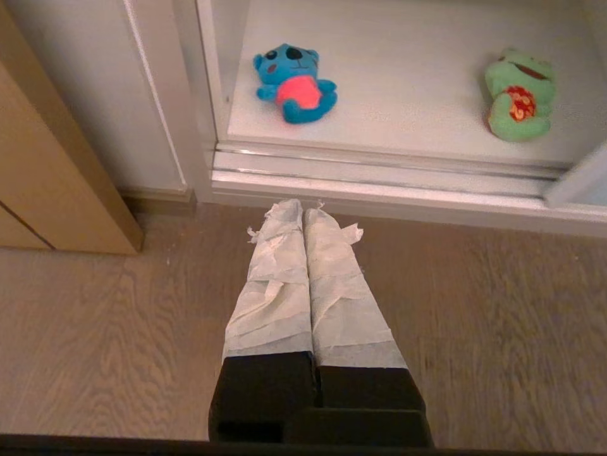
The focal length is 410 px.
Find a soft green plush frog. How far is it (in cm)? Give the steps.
Pixel: (519, 76)
Endpoints: (520, 51), (520, 141)
Span in the image = 141 − 51 = 90 px
Physical span ≈ 17.4 cm
Distance = focal length × physical span / span in the image = 410 × 17.4 / 90 = 79.3 cm
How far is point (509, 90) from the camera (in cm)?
75.6
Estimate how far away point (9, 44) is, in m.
0.36
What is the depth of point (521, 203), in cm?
75.1
